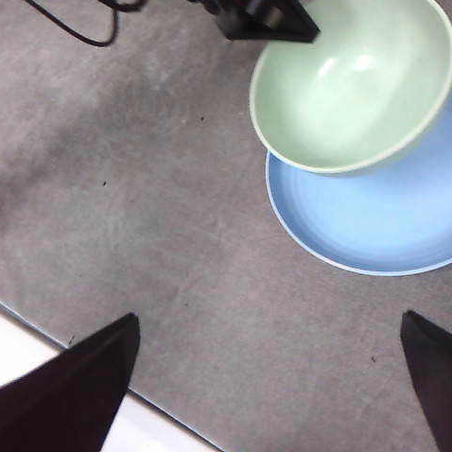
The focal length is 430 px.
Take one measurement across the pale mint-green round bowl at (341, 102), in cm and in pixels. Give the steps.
Actual size ≈ 14.0 cm
Edge pixels: (251, 85), (450, 85)
Size in pixels = 450 - 251 = 199 px
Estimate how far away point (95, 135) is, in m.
0.47
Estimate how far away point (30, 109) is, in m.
0.52
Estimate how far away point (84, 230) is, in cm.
42.8
